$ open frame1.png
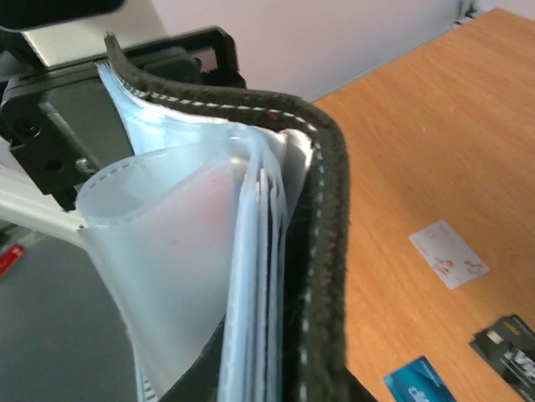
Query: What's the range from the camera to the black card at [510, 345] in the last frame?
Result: 34.4cm
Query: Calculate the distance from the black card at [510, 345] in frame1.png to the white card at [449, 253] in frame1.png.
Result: 11.6cm
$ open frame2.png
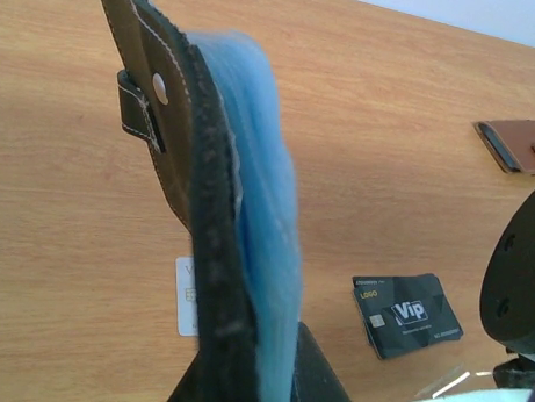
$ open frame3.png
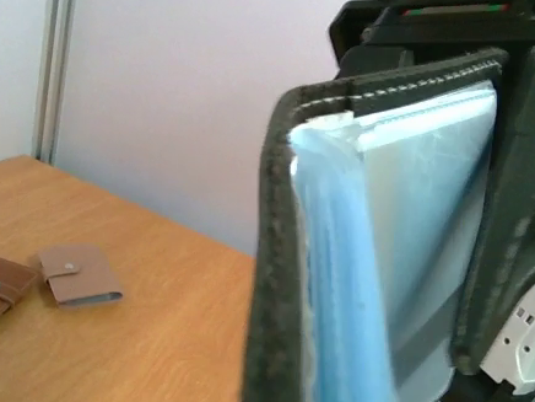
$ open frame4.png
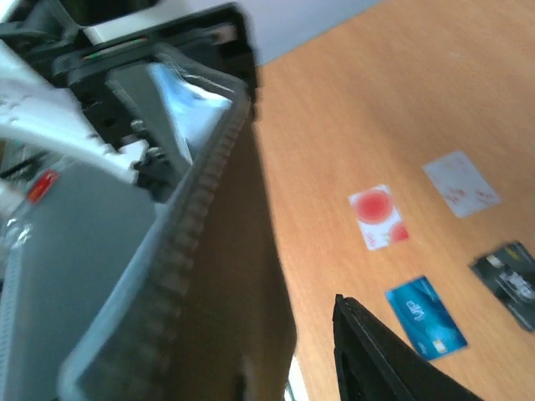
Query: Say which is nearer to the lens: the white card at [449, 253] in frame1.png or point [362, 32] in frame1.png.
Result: the white card at [449, 253] in frame1.png
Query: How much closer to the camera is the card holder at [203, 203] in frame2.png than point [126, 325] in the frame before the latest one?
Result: 50.7cm
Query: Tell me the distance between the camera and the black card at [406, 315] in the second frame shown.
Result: 35.4cm
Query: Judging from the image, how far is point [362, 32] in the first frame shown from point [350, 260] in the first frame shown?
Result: 50.8cm
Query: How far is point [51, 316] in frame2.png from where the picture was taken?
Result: 26.4cm
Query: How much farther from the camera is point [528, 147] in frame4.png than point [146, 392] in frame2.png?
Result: 15.2cm
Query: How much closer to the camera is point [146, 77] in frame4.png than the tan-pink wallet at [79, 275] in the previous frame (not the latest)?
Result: 44.7cm
